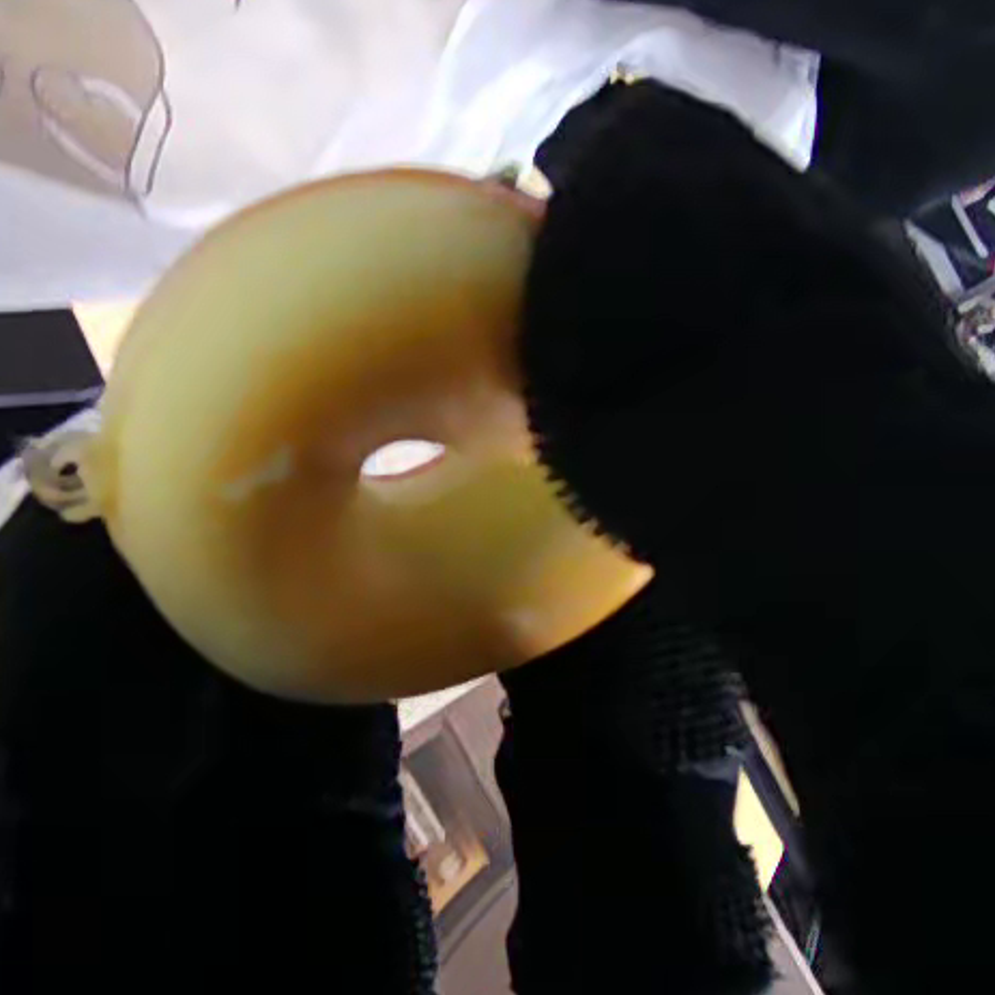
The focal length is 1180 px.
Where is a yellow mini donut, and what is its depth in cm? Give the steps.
Pixel: (353, 587)
Endpoints: (245, 211), (393, 696)
Span in the image = sqrt((393 - 245)^2 + (696 - 211)^2) = 507 px
Real span ≈ 4.3 cm
Depth = focal length * real span / span in the image = 1180 * 4.3 / 507 = 10.0 cm
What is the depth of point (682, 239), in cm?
7.2
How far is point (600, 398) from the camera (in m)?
0.072
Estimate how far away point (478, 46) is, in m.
0.224
